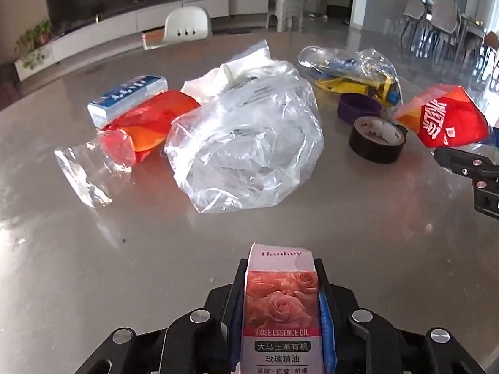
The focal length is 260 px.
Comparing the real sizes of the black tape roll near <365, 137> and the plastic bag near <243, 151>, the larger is the plastic bag.
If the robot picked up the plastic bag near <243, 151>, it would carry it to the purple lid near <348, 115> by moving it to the right in the frame.
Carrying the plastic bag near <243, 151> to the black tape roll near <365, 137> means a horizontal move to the right in the frame.
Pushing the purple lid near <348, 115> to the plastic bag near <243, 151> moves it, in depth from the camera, closer
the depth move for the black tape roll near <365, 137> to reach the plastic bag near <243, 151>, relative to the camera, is closer
